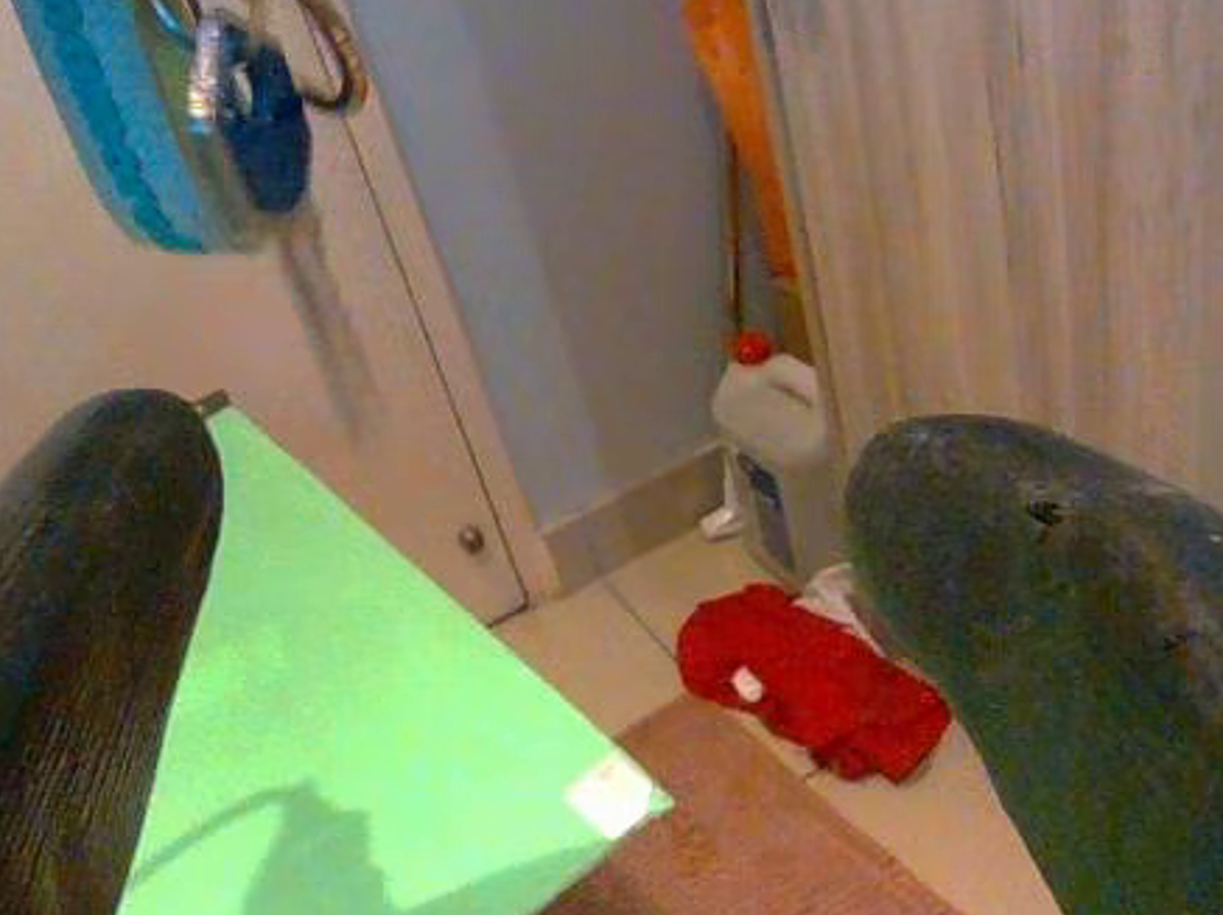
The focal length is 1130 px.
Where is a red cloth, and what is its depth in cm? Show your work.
Position in the image: (807, 678)
Opposite edges: (688, 612), (931, 752)
Apparent span = sqrt((931 - 688)**2 + (752 - 612)**2) = 280 px
Physical span ~ 26.4 cm
Depth = focal length * physical span / apparent span = 1130 * 26.4 / 280 = 106.5 cm
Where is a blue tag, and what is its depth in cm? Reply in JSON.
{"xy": [102, 1], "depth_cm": 11.1}
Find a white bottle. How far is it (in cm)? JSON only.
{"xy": [785, 449], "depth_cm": 105.2}
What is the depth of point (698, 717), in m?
1.05
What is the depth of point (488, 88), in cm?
105.3
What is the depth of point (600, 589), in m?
1.26
